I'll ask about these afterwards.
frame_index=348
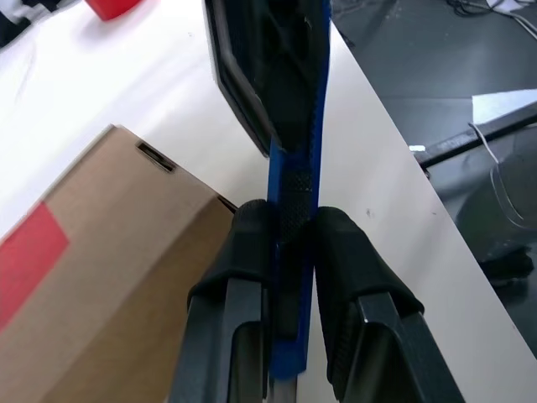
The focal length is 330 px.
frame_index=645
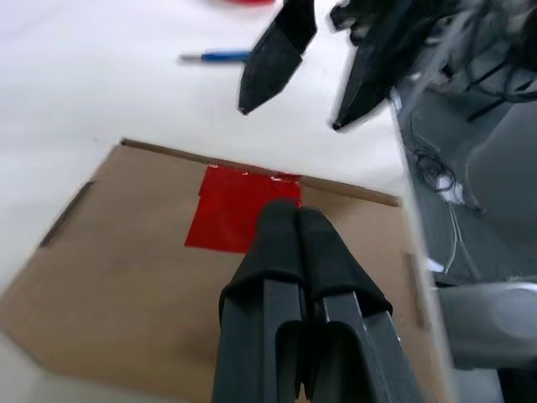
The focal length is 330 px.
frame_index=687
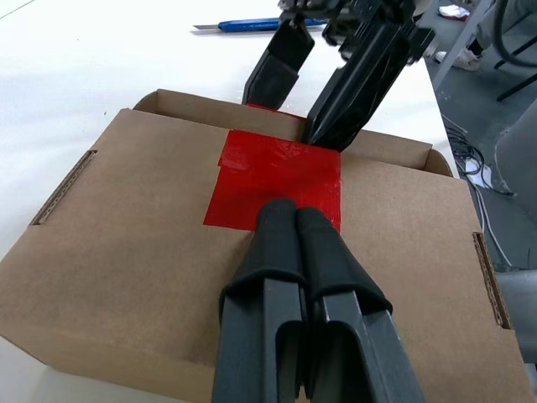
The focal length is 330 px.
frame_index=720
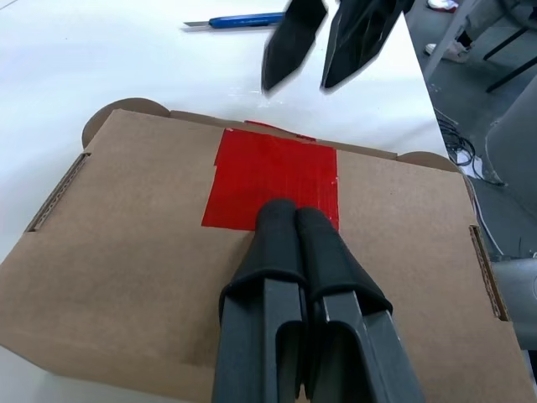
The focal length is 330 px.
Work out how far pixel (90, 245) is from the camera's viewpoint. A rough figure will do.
around 97 mm
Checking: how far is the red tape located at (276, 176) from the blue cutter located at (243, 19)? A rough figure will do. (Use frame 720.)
around 267 mm
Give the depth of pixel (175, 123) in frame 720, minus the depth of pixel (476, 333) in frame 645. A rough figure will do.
-213 mm
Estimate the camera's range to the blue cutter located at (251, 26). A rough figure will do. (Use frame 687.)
around 329 mm
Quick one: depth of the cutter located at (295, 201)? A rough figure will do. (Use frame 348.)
around 92 mm
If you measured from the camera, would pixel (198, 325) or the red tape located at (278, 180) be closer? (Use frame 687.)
pixel (198, 325)
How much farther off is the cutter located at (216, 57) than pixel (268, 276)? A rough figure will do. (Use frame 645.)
around 294 mm
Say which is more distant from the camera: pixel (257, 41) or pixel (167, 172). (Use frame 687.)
pixel (257, 41)
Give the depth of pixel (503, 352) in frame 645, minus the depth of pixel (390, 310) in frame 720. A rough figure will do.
272 mm
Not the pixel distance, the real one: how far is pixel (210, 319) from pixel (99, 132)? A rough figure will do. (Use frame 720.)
around 89 mm
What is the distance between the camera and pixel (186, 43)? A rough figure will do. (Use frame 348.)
around 338 mm
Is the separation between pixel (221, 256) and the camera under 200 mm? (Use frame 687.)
yes
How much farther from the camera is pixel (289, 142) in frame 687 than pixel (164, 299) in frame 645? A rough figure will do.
34 mm
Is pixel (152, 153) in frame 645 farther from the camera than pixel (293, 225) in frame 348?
yes
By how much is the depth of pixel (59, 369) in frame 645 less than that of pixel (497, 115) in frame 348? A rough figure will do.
824 mm
